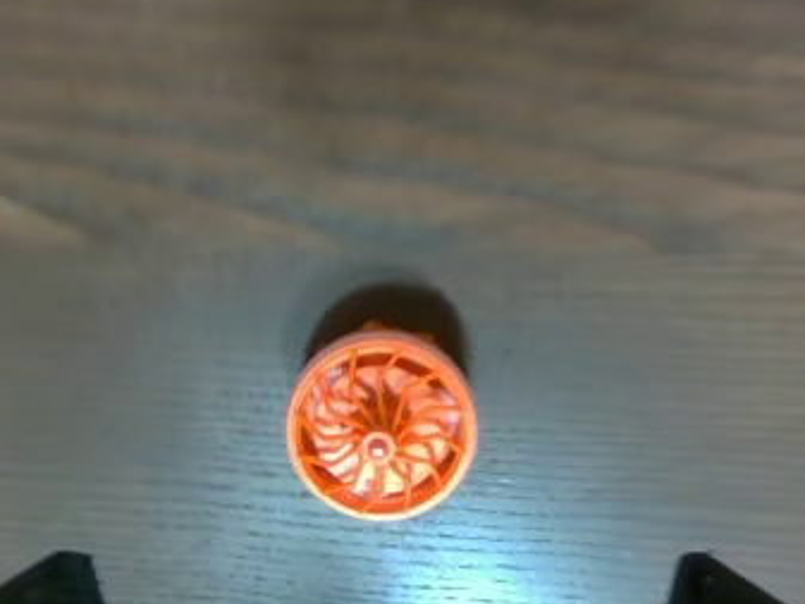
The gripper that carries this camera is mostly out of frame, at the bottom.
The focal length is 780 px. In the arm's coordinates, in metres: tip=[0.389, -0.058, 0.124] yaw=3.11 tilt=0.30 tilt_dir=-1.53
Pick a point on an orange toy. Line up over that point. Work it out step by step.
Orange toy: pixel (381, 407)
Spot straight below the gripper: (373, 383)
Error right in the image ~ 0.002 m
Error up in the image ~ -0.006 m
Image right, in the arm's axes = (cos(yaw), sin(yaw)) = (cos(3.11), sin(3.11)) = (-1.000, 0.032)
Image up, in the arm's axes = (-sin(yaw), cos(yaw)) = (-0.032, -1.000)
Move = error right * image right + error up * image up = 0.002 * (-1.000, 0.032) + (-0.006) * (-0.032, -1.000) = (-0.002, 0.006) m
Target = tip + move = (0.389, -0.058) + (-0.002, 0.006) = (0.387, -0.052) m
Length of the move = sqrt((-0.002)**2 + 0.006**2) = 0.006 m
Lined up already (within 0.02 m)? 0.006 < 0.02, so yes
